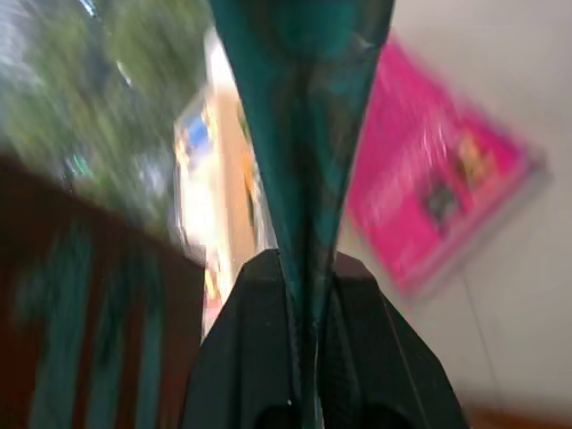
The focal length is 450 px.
* **depth of the book @ (418, 158):** 410 mm
* **closer to camera (point (476, 124) vs point (397, 147)):** Point (476, 124)
* **farthest of point (248, 266) and point (451, 168):** Point (451, 168)
* **point (517, 149) distance to camera:** 342 mm
* **measured depth of point (253, 280):** 74 mm
* **Distance (the book @ (418, 158), point (397, 147)):** 28 mm
* **camera range to point (408, 150):** 420 mm
